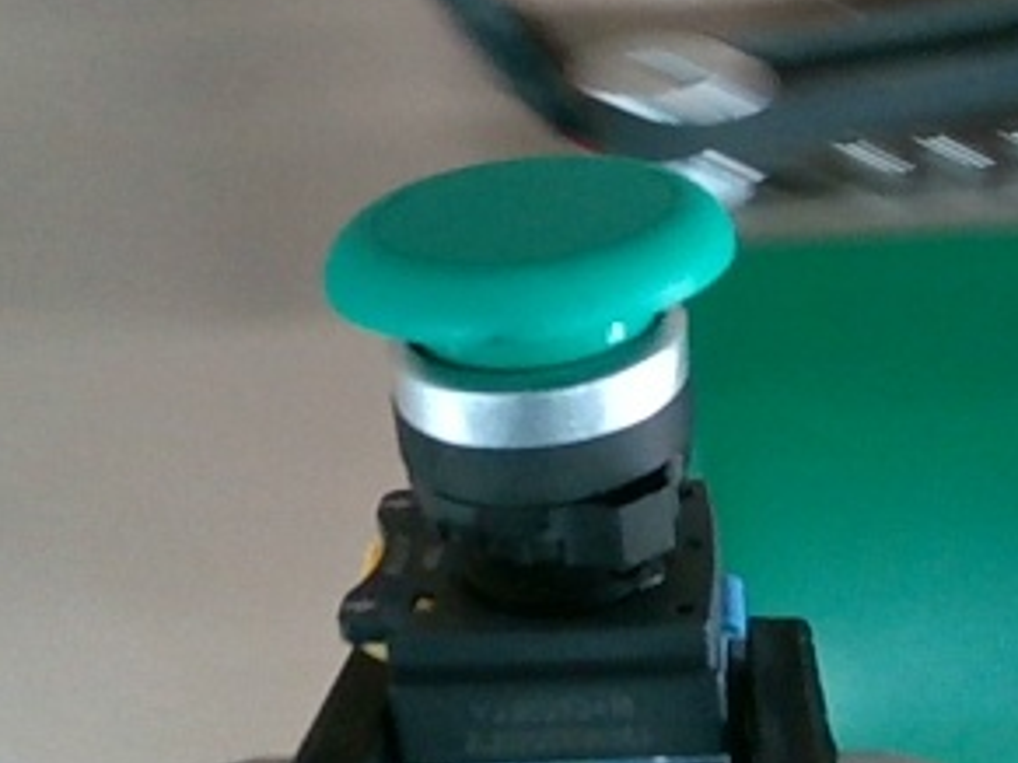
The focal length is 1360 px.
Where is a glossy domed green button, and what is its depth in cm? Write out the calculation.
Pixel: (540, 257)
Edges: (330, 262), (729, 262)
Size in pixels = 729 − 330 = 399 px
True size ≈ 3.7 cm
Distance from the camera = focal length × true size / size in pixels = 1360 × 3.7 / 399 = 12.6 cm
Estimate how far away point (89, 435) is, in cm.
33.3
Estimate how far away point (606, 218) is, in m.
0.129
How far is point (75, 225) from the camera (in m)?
0.305
